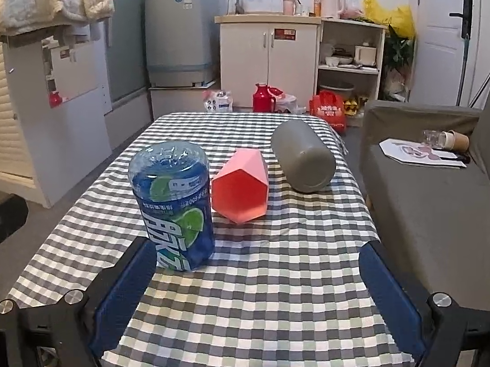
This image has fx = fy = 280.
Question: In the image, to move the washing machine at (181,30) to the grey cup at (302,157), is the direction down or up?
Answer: down

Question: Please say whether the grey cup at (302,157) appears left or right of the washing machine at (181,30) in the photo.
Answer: right

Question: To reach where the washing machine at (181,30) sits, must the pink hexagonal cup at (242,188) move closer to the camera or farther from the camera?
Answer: farther

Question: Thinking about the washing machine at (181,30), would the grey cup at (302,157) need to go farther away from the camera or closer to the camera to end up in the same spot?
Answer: farther

